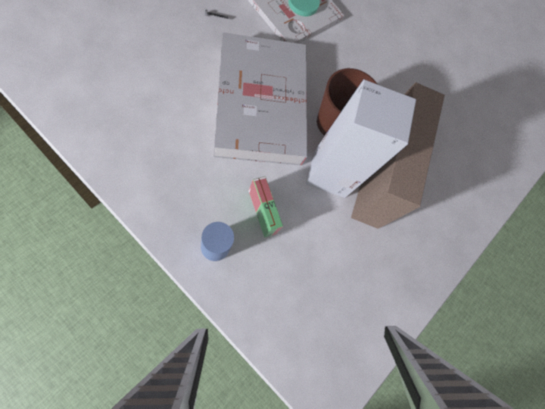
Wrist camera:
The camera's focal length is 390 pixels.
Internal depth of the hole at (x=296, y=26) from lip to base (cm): 0.5
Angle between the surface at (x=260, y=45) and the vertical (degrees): 90
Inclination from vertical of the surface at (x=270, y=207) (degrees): 90
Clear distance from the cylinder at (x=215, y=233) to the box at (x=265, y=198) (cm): 4.8
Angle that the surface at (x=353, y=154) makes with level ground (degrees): 90
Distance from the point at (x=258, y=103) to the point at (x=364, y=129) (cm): 20.3
